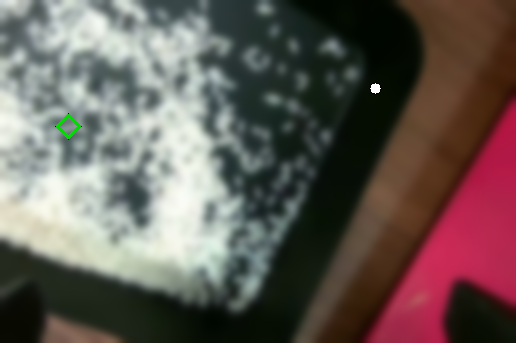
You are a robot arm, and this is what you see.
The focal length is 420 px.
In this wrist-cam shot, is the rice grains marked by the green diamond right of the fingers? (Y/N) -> N
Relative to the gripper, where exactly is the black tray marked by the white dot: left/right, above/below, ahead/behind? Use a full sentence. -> My fingers reach the black tray marked by the white dot once I move 2.7 inches to the right, 0.3 inches up and 5.5 inches forward.
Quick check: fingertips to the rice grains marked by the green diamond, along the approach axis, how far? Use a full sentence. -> Looking down the gripper's axis, the fingertips are behind the rice grains marked by the green diamond by 4.5 inches.
